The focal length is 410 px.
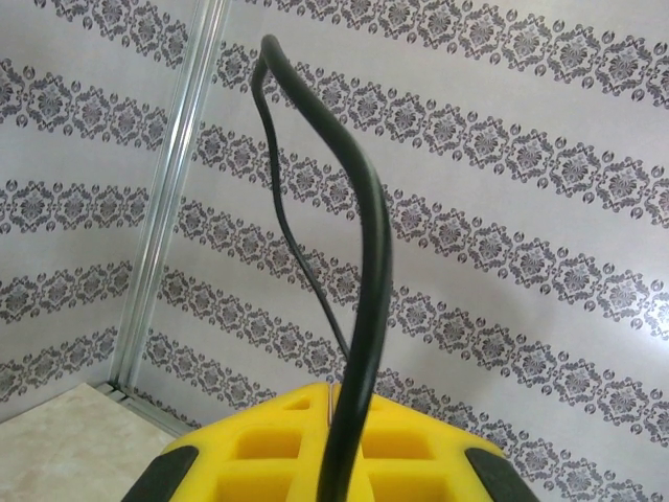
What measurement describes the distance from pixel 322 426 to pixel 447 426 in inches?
0.86

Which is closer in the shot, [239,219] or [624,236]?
[624,236]

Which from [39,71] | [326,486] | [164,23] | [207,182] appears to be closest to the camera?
[326,486]

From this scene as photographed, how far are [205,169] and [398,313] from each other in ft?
1.330

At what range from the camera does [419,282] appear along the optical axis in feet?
2.026

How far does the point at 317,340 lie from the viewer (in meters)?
0.683

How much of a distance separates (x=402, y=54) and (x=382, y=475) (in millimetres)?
622

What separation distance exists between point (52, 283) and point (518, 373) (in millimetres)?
692

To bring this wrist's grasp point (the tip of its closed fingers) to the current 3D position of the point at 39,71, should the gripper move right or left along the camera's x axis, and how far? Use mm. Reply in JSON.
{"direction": "left", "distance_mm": 337}

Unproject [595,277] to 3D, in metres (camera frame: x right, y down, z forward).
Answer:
(0.356, 0.031, 0.542)

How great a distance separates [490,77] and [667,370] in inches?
17.67

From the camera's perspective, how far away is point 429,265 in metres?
0.610

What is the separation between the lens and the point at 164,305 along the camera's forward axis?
773 millimetres

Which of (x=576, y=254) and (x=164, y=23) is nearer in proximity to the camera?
(x=576, y=254)

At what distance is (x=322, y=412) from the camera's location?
2.99 inches

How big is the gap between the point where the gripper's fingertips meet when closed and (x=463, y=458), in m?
0.039

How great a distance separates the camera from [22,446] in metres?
0.578

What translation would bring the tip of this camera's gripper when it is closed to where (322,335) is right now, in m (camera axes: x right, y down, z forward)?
(-0.009, 0.099, 0.585)

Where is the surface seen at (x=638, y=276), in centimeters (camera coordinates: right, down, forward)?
(40.2, 2.9, 52.6)

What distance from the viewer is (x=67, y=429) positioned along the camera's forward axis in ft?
2.068

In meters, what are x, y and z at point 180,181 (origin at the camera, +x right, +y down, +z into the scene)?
(-0.259, -0.128, 0.722)

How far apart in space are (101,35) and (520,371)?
0.728m

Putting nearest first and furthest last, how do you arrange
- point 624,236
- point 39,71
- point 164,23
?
point 39,71, point 624,236, point 164,23

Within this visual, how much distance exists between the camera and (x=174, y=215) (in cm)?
73.8

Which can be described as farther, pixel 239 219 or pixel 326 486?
pixel 239 219

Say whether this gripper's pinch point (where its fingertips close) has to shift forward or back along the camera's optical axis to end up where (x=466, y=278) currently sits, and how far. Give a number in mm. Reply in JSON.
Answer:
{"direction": "forward", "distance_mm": 501}

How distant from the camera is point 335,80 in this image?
0.619 m
